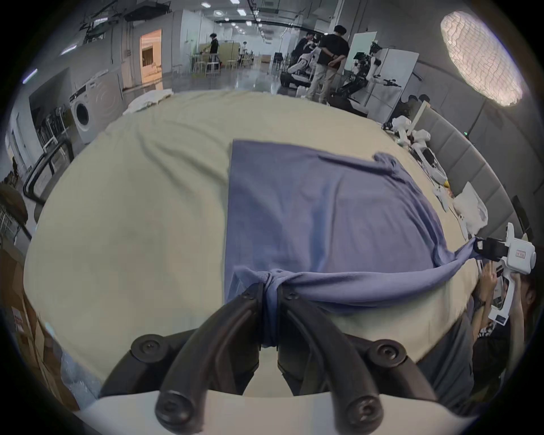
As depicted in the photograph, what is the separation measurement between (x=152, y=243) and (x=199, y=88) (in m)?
3.849

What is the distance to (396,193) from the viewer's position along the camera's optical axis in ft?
1.241

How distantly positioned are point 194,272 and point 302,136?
44.5cm

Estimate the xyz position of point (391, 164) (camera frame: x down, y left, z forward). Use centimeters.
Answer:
(-19.0, -42.1, 44.4)

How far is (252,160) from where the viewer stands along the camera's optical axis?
0.329 m

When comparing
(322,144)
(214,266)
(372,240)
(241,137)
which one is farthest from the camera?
(322,144)

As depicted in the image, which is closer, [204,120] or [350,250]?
[350,250]

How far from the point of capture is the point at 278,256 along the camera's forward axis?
222 millimetres

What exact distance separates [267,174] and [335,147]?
0.277 metres

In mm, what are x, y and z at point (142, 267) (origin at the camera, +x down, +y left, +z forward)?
(71, 188, 177)

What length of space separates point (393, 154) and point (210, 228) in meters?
0.799

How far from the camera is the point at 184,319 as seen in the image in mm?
154

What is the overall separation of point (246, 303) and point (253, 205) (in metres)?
0.199

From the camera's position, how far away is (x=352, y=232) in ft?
0.887

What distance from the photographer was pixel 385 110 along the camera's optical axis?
76.16 inches

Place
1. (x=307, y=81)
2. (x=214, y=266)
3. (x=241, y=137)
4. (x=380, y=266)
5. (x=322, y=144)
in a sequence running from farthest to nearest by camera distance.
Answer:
1. (x=307, y=81)
2. (x=322, y=144)
3. (x=241, y=137)
4. (x=380, y=266)
5. (x=214, y=266)

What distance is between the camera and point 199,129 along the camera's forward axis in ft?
1.269

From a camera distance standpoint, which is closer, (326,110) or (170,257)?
(170,257)

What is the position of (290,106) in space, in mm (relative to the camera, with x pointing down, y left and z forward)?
(-513, -83, 619)

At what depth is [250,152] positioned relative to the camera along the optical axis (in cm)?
34.5

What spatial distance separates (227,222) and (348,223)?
214mm

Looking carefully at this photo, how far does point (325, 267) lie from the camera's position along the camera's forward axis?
0.225 metres
